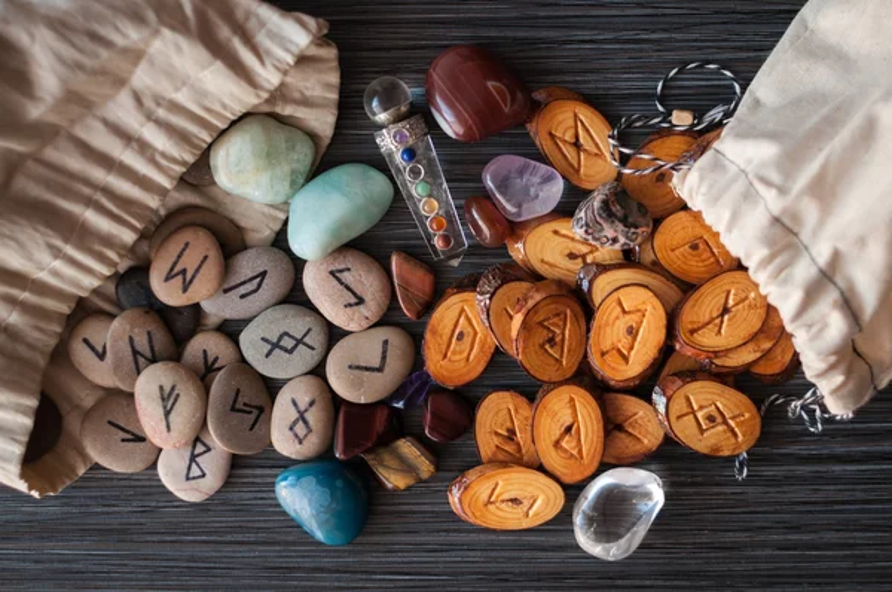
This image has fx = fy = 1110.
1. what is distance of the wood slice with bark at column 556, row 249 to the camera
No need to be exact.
0.30 m
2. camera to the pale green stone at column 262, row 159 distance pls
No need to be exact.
0.30 m
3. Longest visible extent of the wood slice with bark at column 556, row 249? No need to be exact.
0.03 m
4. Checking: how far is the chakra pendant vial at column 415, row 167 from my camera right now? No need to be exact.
0.30 m
